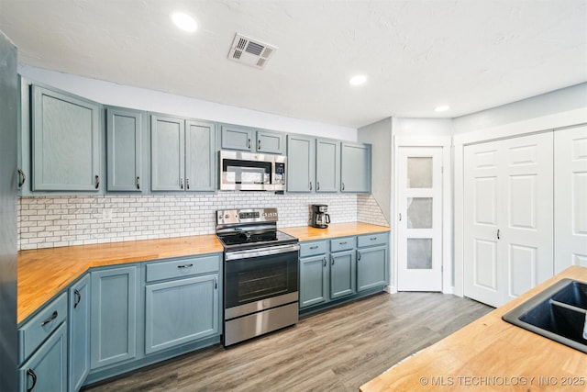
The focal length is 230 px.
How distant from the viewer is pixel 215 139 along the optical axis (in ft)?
8.14

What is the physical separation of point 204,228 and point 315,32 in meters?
2.24

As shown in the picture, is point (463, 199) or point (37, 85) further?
point (463, 199)

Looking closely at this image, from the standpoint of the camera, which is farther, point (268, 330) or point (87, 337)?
point (268, 330)

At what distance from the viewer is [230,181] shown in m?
2.52

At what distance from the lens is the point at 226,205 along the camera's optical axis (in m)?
2.84

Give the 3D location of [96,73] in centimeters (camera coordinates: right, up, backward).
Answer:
(-183, 113, -212)

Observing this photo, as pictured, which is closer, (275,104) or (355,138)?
(275,104)

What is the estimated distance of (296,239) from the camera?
2.52 metres

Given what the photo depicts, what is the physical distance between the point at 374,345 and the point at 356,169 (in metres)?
2.29

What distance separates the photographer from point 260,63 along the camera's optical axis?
1.92 meters

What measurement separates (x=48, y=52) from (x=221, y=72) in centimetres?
131

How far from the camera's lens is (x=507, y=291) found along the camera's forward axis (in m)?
2.78

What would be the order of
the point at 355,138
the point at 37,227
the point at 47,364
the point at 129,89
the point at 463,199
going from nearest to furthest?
the point at 47,364 → the point at 37,227 → the point at 129,89 → the point at 463,199 → the point at 355,138

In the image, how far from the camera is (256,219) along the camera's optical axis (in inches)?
116

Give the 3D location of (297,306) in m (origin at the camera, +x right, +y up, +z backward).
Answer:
(0.05, -1.21, -2.51)

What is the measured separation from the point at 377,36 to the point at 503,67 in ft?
4.17

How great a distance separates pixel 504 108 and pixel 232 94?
3.24m

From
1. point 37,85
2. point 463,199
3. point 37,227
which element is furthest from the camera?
point 463,199

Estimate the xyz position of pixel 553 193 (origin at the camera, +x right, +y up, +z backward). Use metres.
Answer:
(2.74, 0.03, -2.41)

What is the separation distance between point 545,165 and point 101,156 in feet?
14.5

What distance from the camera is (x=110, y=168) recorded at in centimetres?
205

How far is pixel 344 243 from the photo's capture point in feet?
9.55
